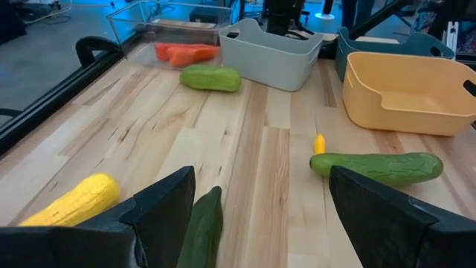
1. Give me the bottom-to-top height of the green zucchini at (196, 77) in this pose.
4.0 cm
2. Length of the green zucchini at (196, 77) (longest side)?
11.9 cm
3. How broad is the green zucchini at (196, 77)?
4.6 cm
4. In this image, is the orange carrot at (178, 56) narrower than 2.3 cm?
no
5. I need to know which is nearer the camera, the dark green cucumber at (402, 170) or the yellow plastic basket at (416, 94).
the dark green cucumber
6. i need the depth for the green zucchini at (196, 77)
45.9 cm
